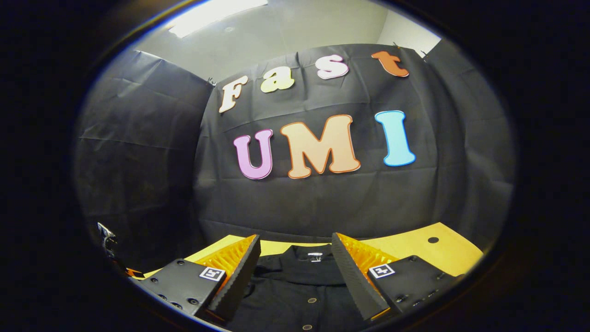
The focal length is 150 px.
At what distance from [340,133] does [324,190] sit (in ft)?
1.008

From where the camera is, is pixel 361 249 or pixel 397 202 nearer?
pixel 361 249

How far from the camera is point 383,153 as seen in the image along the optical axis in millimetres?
583

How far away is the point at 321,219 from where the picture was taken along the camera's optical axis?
705 millimetres

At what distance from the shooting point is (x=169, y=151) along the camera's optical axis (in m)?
0.757

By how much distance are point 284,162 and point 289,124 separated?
22.8 centimetres

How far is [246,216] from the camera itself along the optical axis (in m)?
0.856

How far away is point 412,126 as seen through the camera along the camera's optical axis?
1.660 feet

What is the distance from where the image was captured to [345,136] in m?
0.640

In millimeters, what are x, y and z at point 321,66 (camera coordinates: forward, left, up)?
(653, -179, 776)

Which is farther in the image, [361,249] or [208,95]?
[208,95]

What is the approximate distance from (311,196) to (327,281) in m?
0.468

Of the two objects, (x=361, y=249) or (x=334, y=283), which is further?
(x=334, y=283)

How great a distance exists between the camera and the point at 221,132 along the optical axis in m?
0.921

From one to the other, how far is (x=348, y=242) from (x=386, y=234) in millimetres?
648

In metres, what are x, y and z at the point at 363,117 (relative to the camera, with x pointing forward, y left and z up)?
(0.602, -0.340, 0.336)

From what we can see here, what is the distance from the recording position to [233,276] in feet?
0.231
